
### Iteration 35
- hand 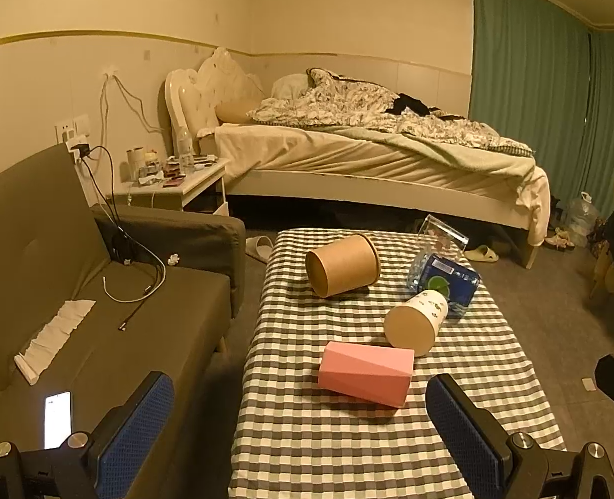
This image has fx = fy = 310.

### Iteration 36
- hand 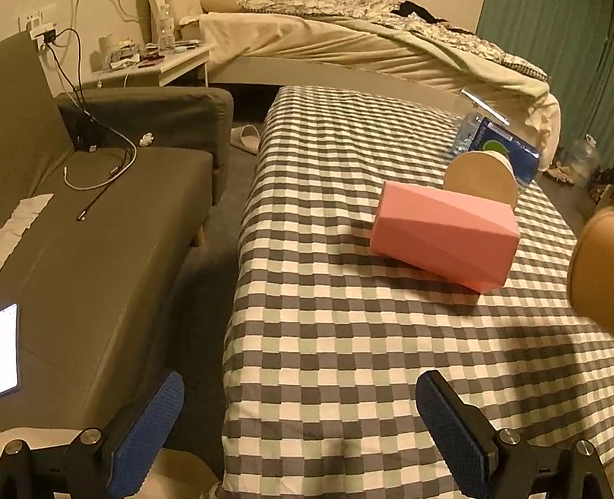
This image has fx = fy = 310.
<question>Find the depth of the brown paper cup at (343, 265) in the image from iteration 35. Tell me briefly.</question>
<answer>About 43.4 centimeters.</answer>
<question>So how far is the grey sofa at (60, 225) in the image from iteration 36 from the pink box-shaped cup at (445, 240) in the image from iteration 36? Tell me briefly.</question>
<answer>roughly 66.0 centimeters</answer>
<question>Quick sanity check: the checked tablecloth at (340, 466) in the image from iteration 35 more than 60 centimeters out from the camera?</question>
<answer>no</answer>
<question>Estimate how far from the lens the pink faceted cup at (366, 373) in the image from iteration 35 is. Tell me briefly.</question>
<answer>About 28.5 centimeters from the camera.</answer>
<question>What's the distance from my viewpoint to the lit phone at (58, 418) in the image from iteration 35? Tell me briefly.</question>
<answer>Approximately 39.3 centimeters.</answer>
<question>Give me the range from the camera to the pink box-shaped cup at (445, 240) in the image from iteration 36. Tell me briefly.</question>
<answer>17.9 centimeters.</answer>
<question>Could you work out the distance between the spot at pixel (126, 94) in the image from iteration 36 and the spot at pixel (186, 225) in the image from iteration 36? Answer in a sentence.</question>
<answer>I'd say 42.6 centimeters.</answer>
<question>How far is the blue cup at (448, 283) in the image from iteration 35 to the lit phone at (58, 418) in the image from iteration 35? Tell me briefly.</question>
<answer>roughly 76.5 centimeters</answer>
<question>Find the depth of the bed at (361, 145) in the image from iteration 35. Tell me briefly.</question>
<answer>About 142.3 centimeters.</answer>
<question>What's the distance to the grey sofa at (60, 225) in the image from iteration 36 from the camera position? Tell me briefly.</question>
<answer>48.0 centimeters.</answer>
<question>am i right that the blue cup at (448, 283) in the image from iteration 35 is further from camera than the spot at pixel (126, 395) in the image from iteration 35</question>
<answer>no</answer>
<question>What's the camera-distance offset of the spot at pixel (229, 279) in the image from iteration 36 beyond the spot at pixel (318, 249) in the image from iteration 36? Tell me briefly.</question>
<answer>Something like 59.0 centimeters.</answer>
